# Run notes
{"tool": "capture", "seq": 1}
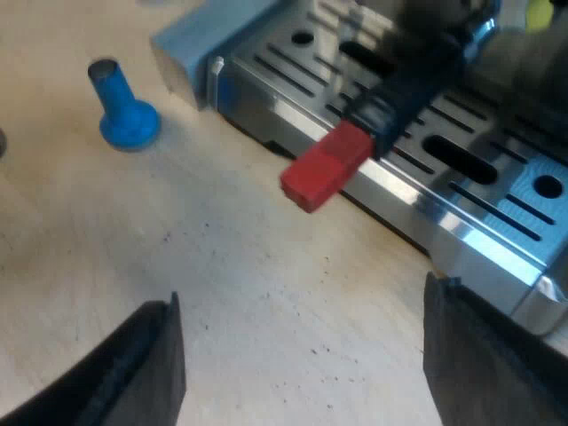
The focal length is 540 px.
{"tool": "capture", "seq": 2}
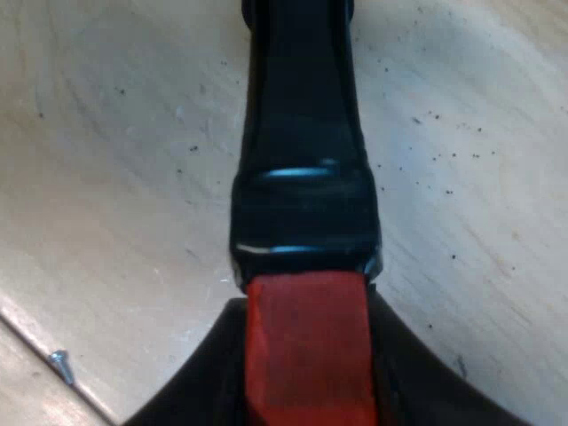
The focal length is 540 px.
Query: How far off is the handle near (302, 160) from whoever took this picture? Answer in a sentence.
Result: The z-distance from the camera to the handle near (302, 160) is 104 millimetres.
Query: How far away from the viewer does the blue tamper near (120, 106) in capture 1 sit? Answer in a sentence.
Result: The range from the camera to the blue tamper near (120, 106) in capture 1 is 444 millimetres.
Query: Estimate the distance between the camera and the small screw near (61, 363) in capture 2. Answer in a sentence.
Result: The distance between the lens and the small screw near (61, 363) in capture 2 is 206 millimetres.
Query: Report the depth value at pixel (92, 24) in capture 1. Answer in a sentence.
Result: From the lens, pixel (92, 24) in capture 1 is about 578 millimetres away.
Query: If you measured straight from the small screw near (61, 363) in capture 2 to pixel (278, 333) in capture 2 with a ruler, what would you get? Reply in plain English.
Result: Straight-line distance, the small screw near (61, 363) in capture 2 to pixel (278, 333) in capture 2: 146 millimetres.
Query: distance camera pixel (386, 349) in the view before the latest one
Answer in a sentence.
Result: From the lens, pixel (386, 349) in the view before the latest one is about 370 millimetres away.
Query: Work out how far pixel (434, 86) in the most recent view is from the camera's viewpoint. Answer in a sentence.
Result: The camera sees pixel (434, 86) in the most recent view at a depth of 260 millimetres.
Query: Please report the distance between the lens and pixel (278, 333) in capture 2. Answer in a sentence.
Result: The camera is separated from pixel (278, 333) in capture 2 by 91 millimetres.
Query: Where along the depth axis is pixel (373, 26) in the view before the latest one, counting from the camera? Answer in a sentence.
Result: The distance between the lens and pixel (373, 26) in the view before the latest one is 463 millimetres.
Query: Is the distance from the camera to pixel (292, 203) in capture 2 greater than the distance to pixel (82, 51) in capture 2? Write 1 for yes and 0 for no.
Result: 0
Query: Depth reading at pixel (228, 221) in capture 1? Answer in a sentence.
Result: Seen from the camera, pixel (228, 221) in capture 1 lies at a depth of 433 millimetres.
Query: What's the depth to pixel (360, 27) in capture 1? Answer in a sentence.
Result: The camera sees pixel (360, 27) in capture 1 at a depth of 463 millimetres.
